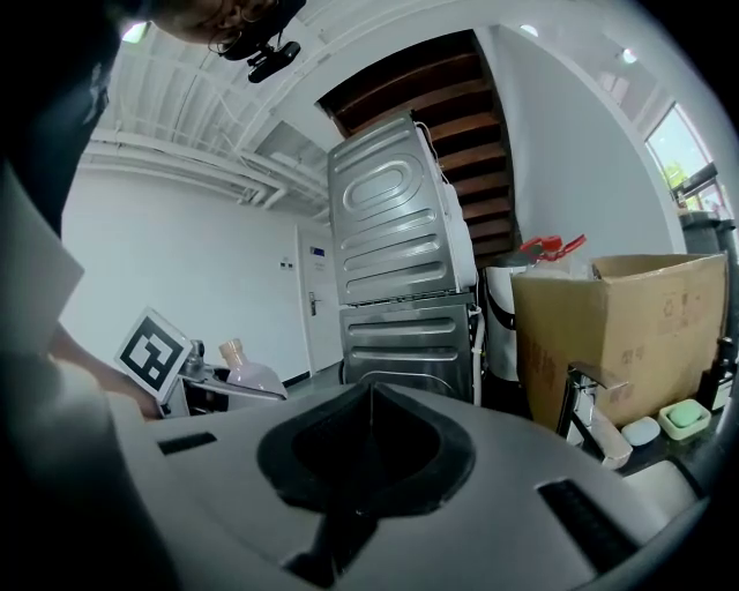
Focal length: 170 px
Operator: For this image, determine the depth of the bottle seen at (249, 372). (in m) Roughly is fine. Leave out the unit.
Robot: 0.2
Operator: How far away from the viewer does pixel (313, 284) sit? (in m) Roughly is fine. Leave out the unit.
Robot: 2.4
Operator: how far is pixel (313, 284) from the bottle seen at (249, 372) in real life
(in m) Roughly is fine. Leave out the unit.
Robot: 2.4
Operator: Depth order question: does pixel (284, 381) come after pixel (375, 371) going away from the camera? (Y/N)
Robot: Y.
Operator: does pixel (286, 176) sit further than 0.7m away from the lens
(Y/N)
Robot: Y.
